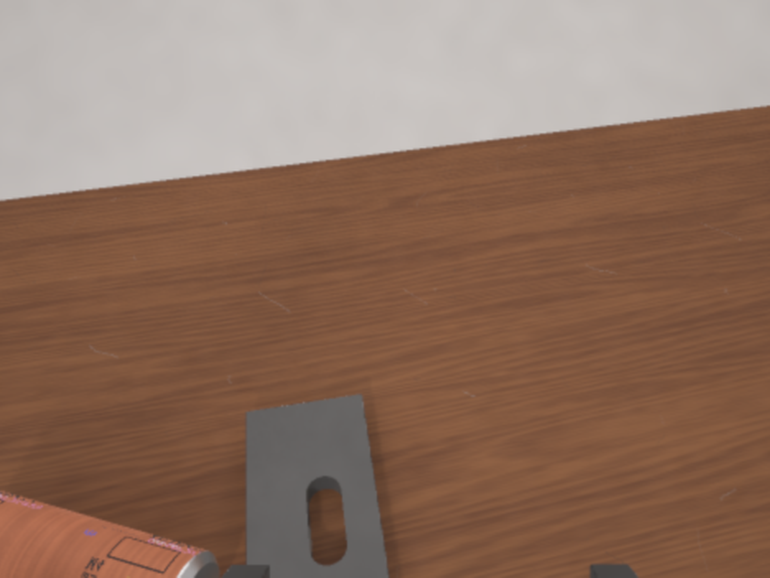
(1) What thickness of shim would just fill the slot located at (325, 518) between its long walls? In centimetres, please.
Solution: around 2.0 cm
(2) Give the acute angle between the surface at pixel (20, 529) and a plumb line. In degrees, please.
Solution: around 78°
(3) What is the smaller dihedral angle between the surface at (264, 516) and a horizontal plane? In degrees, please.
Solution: around 0°
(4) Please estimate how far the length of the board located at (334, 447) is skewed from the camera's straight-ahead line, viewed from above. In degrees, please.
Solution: around 6°
